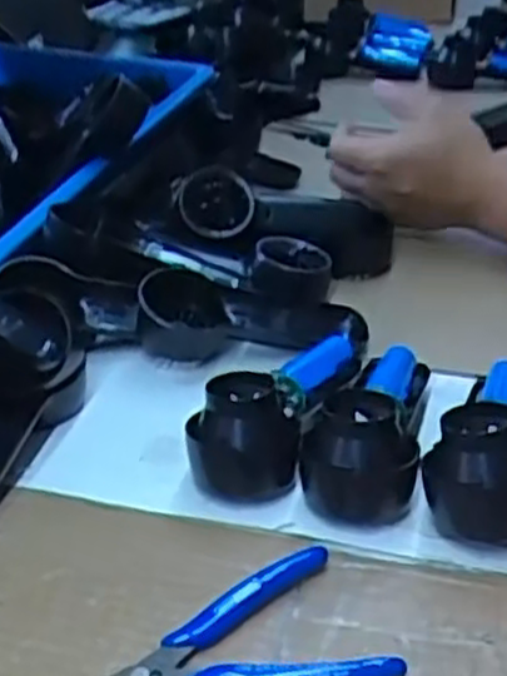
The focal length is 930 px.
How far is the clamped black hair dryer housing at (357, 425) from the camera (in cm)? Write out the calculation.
Edges: (391, 347), (370, 527)
Actual size ≈ 10.1 cm
Size in the image = sqrt((391 - 370)^2 + (527 - 347)^2) = 181 px
Depth = focal length * actual size / size in the image = 930 * 10.1 / 181 = 51.9 cm
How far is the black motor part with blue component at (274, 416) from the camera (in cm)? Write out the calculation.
Edges: (337, 334), (240, 503)
Actual size ≈ 11.2 cm
Size in the image = sqrt((337 - 240)^2 + (503 - 334)^2) = 195 px
Depth = focal length * actual size / size in the image = 930 * 11.2 / 195 = 53.4 cm
